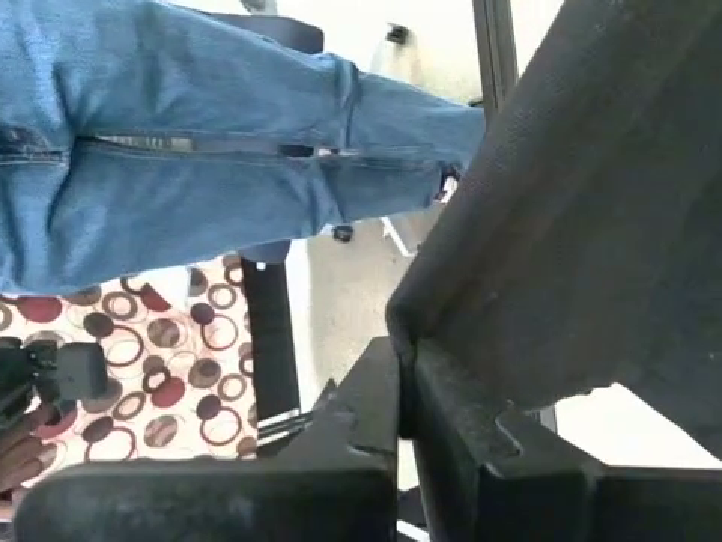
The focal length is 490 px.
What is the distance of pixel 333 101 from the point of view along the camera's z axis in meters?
0.747

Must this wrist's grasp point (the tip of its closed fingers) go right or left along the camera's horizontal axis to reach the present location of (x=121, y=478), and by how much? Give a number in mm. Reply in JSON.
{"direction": "left", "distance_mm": 28}

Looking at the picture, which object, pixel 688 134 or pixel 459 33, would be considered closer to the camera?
pixel 688 134

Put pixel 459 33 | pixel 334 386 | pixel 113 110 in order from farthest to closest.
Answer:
1. pixel 334 386
2. pixel 459 33
3. pixel 113 110

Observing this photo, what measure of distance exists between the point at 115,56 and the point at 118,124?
0.261 ft

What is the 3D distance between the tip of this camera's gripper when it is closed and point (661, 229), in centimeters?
9.6

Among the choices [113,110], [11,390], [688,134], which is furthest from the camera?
[113,110]

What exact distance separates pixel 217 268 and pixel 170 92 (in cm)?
107.8

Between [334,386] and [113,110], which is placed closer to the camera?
[113,110]

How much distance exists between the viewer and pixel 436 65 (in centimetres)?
124.5

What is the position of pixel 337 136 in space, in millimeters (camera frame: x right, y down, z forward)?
(-38, -218, 790)

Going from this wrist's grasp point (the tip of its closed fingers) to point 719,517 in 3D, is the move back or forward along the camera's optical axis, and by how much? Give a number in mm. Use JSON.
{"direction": "back", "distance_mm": 74}

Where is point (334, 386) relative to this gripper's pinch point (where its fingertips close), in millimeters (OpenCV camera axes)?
(-108, 407, 1687)

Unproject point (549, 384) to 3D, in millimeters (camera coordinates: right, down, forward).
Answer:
(60, 36, 153)

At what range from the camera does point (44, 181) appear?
523mm

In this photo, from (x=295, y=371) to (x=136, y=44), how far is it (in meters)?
1.396

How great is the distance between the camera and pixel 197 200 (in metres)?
0.664

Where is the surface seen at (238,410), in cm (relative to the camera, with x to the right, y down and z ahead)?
(-39.4, 44.8, 155.2)

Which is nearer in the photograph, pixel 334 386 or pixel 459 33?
pixel 459 33

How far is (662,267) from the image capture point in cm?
15.4

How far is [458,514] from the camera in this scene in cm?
6.9

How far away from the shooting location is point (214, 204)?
26.91 inches

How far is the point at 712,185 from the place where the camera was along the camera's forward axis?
0.144 metres

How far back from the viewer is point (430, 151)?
0.910 meters

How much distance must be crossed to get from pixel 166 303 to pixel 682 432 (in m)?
1.507

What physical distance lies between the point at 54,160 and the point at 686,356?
59.7 centimetres

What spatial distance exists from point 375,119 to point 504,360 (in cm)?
71.5
